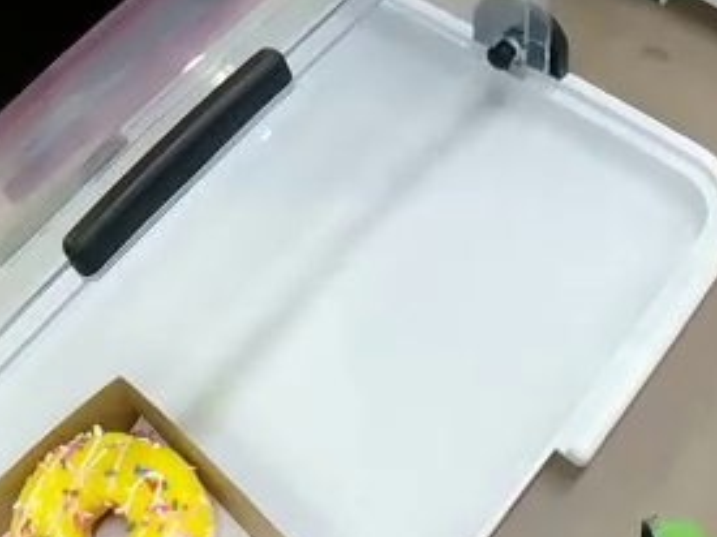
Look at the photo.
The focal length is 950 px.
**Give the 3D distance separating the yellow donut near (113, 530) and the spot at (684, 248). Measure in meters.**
0.312 meters

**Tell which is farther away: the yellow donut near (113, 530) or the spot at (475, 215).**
the spot at (475, 215)

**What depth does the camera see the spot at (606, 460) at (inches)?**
16.8 inches

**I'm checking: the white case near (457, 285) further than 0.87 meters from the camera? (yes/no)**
no

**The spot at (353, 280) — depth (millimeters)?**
477 millimeters

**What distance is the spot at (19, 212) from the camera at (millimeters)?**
287 millimeters

